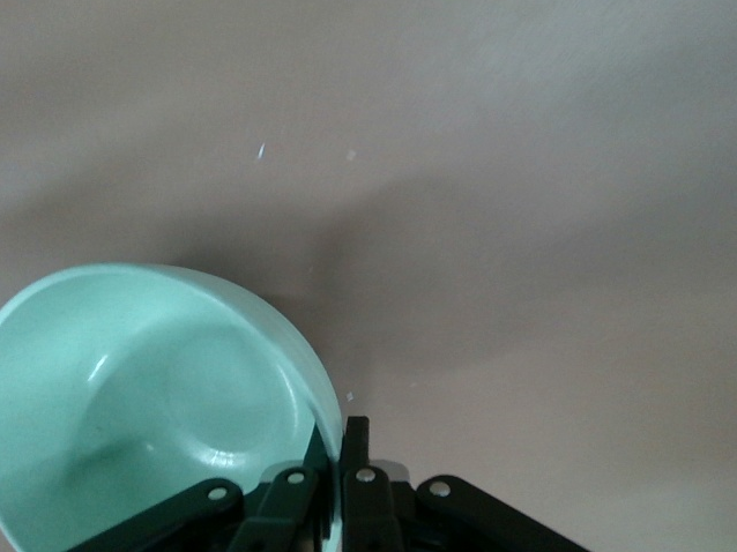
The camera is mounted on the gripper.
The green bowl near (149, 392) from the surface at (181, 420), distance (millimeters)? It comes to 20 mm.
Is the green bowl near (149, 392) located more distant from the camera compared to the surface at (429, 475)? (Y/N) N.
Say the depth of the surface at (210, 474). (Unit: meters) It's 0.207 m away.
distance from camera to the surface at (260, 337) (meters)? Approximately 0.138 m.
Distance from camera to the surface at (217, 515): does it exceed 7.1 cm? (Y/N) Y.
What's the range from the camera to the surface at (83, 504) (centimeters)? Maybe 17.9 cm.
